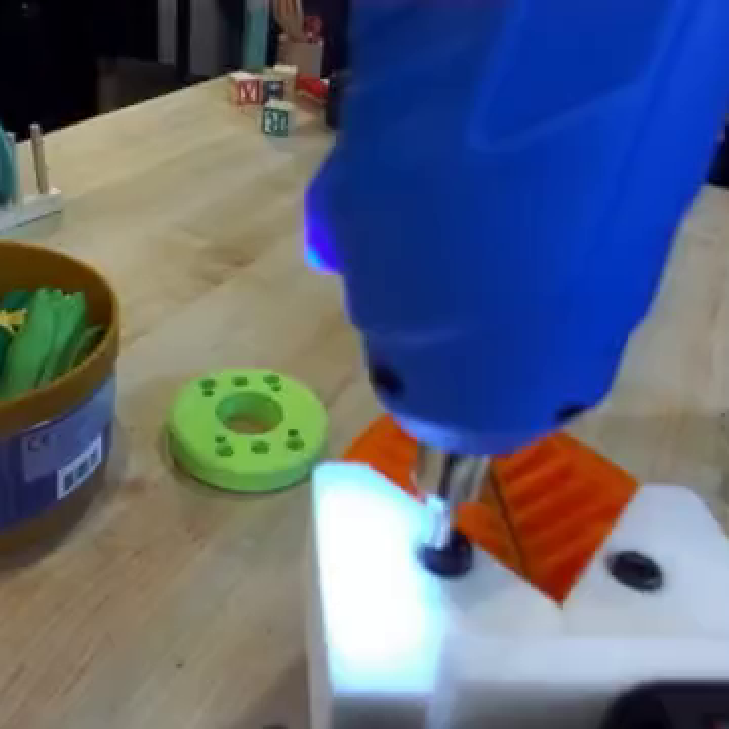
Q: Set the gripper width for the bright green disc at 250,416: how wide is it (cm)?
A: Approximately 8.5 cm.
